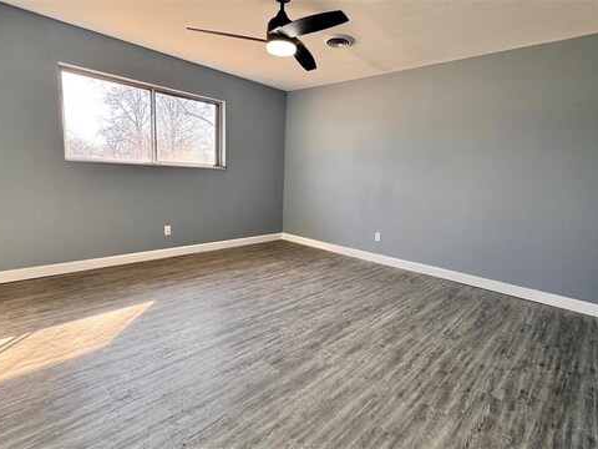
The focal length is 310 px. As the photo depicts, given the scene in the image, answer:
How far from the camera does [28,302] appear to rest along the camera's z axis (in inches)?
112

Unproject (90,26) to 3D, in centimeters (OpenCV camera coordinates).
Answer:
(-208, -199, 333)

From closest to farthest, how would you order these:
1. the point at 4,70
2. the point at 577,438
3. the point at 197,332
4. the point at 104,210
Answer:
the point at 577,438 < the point at 197,332 < the point at 4,70 < the point at 104,210

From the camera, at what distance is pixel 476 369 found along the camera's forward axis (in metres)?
1.94

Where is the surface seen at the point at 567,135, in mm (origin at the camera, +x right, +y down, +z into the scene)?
(2541, -840, 2760)

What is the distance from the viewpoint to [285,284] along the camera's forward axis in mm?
3382

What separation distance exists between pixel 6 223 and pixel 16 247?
0.24 meters

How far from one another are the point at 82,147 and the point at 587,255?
5197 mm

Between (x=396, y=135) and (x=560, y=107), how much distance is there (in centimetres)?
172

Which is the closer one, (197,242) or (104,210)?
(104,210)

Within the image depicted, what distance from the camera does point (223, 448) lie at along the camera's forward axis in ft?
4.53

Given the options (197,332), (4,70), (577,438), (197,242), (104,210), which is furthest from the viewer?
(197,242)

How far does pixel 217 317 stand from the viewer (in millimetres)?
2617

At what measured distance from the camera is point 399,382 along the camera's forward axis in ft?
5.97

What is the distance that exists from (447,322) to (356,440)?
1.56m

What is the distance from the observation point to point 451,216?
3.60 m

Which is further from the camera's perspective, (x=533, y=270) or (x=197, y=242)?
(x=197, y=242)

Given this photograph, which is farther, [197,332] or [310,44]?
[310,44]

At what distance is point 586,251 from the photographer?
8.92ft

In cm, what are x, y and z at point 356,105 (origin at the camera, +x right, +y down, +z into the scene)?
(85, -171, 444)

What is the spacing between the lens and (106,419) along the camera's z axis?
1556 mm

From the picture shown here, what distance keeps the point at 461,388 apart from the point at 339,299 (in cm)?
139

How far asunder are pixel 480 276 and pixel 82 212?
4.48 metres
